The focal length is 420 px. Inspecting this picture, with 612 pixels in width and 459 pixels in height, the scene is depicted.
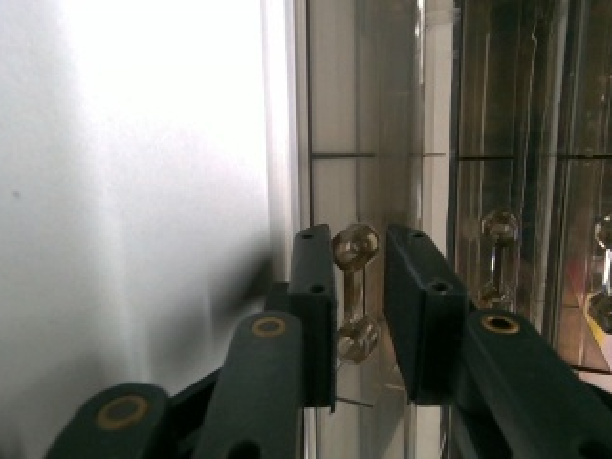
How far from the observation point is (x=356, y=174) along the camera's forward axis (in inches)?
3.96

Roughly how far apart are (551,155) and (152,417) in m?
0.132

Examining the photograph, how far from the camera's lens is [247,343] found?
0.200ft

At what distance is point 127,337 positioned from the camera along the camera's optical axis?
0.227ft

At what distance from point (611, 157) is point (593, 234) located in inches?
0.93

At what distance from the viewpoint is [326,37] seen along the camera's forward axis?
94 millimetres

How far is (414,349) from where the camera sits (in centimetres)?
7.4

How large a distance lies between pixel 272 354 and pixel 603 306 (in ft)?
0.379

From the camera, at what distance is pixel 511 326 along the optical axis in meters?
0.065

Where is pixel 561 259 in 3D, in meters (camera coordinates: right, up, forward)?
(0.082, -0.010, 0.130)

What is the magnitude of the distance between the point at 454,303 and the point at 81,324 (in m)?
0.059

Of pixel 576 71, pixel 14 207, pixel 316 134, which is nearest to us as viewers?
pixel 14 207

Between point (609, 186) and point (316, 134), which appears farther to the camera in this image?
point (609, 186)

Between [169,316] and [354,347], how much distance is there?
4.3cm

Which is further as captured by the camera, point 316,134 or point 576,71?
point 576,71

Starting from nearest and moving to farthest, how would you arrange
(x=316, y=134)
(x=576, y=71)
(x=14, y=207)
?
(x=14, y=207), (x=316, y=134), (x=576, y=71)

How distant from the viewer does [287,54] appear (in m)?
0.093

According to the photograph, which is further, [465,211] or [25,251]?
[465,211]

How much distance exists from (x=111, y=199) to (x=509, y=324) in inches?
2.59

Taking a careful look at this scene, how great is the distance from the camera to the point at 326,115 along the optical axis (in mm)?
97

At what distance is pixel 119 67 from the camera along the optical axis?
0.211 ft

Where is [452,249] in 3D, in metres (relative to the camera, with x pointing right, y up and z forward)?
(0.049, -0.007, 0.137)

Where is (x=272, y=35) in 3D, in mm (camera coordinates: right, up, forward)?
(-8, 47, 101)
